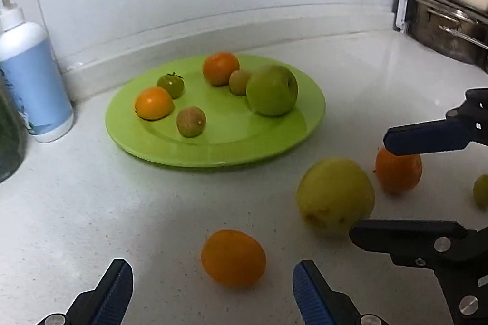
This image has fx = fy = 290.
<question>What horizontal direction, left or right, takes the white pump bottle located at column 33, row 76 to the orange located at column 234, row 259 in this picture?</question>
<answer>Right.</answer>
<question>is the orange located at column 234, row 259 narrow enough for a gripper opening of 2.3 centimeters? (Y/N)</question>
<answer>N.</answer>
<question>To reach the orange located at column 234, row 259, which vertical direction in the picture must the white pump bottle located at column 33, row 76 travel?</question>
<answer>Down.</answer>
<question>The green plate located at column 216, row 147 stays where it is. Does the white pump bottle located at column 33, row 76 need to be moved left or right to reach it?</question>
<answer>Right.</answer>
